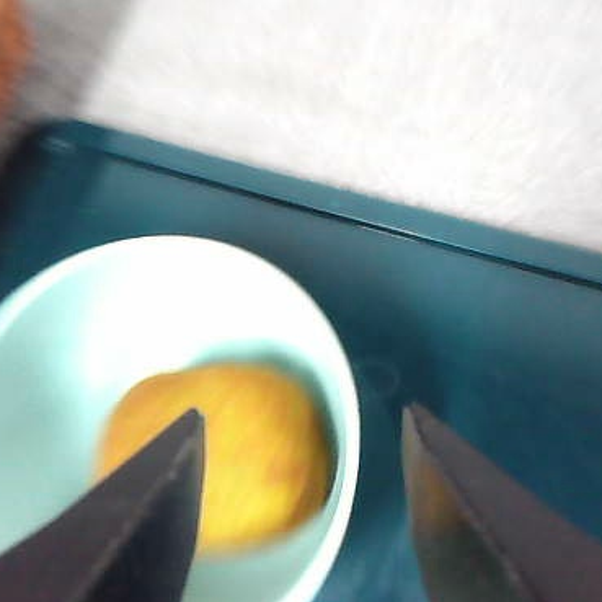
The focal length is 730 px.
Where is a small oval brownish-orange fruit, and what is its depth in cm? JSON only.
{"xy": [229, 457], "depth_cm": 20.4}
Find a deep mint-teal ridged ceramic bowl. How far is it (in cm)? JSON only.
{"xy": [35, 421], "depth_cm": 23.3}
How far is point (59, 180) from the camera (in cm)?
29.8
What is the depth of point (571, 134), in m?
0.26
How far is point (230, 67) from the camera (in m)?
0.30
